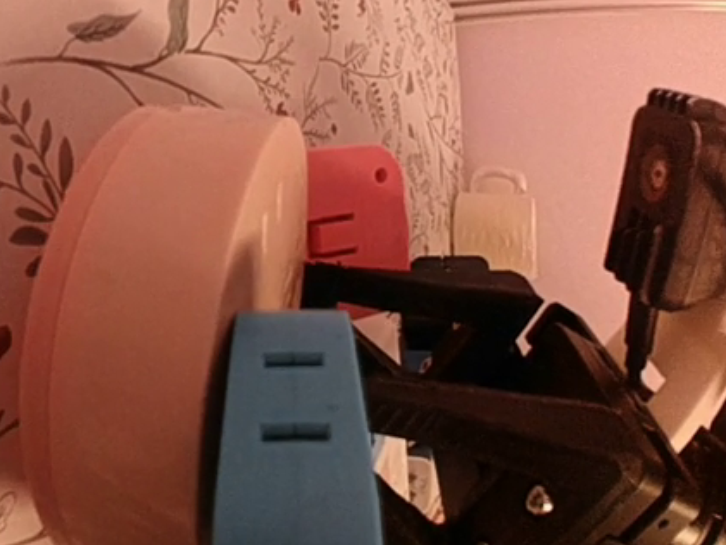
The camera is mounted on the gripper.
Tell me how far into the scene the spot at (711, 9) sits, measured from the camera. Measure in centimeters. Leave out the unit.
65.5
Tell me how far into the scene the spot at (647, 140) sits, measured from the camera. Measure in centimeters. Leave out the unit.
14.3
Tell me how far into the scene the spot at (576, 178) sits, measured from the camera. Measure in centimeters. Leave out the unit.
72.4
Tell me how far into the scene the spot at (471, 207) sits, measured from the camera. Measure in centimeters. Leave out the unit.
60.1
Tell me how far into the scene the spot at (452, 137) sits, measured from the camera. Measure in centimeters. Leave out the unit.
62.6
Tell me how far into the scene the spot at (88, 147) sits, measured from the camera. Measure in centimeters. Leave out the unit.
12.5
